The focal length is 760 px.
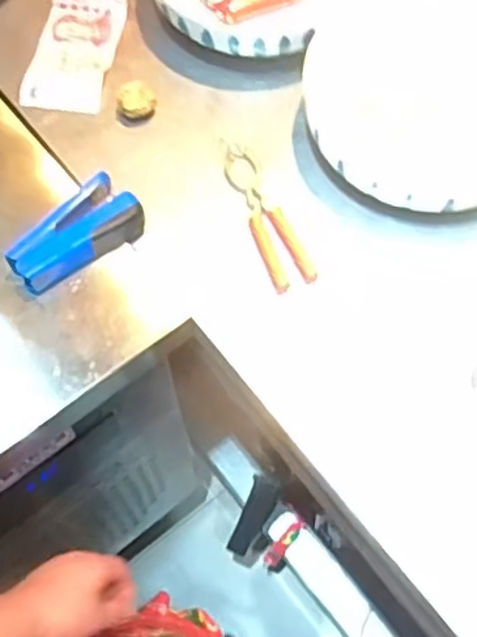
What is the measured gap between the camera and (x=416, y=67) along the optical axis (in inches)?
28.15

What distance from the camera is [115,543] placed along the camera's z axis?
1119 mm

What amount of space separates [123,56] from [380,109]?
0.926 feet

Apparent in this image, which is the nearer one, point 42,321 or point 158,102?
point 42,321

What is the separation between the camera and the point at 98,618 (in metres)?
0.57

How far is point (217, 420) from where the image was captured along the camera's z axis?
1210 millimetres

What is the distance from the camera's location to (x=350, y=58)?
28.08 inches

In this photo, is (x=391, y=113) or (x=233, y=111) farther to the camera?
(x=233, y=111)

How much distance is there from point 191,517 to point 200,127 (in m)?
0.82

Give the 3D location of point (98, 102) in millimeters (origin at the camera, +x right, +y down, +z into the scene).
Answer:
(-139, -212, 777)

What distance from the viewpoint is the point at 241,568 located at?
51.29 inches

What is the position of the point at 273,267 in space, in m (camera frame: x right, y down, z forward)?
(0.031, -0.044, 0.670)

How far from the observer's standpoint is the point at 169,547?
134.1 cm

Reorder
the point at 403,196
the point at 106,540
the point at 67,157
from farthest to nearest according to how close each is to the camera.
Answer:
the point at 106,540 → the point at 67,157 → the point at 403,196

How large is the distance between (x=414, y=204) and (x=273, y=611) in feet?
2.86

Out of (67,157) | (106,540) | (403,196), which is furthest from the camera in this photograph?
(106,540)

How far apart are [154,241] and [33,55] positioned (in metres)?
0.26

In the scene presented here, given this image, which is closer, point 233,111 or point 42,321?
point 42,321

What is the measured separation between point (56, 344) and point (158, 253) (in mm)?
126

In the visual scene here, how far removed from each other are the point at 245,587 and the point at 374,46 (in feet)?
3.06

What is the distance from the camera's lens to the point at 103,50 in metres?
0.81

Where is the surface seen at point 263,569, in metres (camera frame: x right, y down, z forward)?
(0.044, 0.442, 1.295)

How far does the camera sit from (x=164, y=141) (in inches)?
29.80
